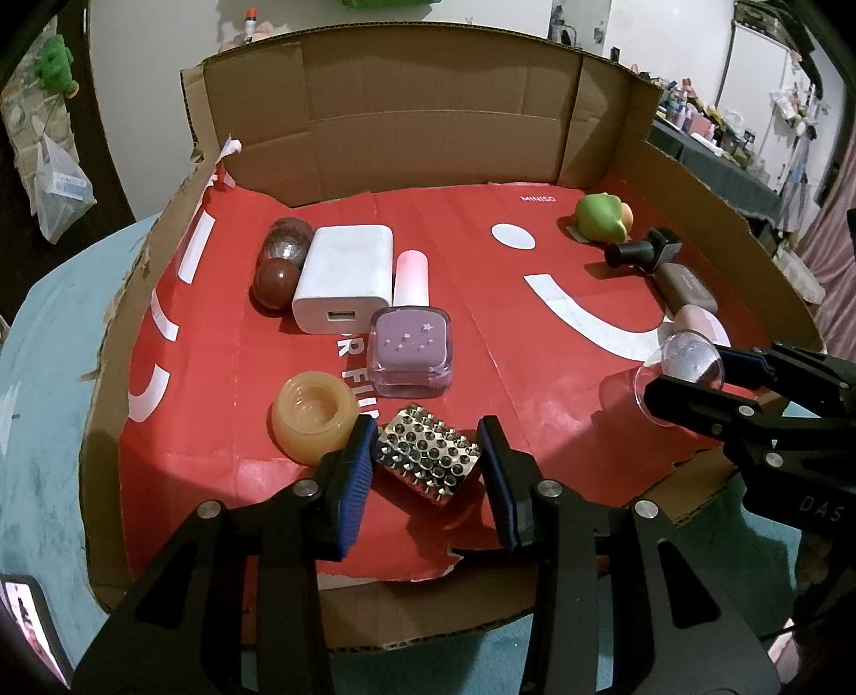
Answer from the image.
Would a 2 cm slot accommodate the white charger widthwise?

nope

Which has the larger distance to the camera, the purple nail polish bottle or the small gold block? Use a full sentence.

Given the purple nail polish bottle and the small gold block, the farther one from the lens is the purple nail polish bottle.

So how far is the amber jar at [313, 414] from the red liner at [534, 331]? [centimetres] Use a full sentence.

The vector from the amber jar to the red liner has a length of 11.3 cm.

